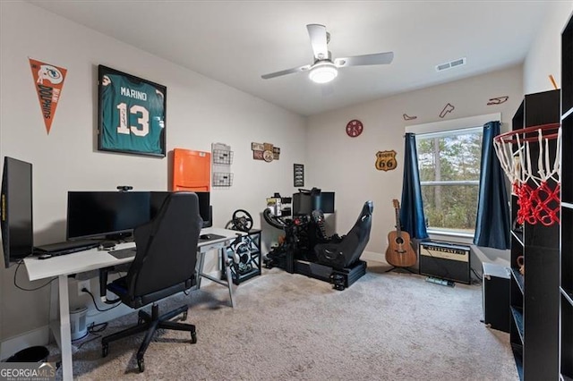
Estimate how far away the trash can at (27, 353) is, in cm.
174.9
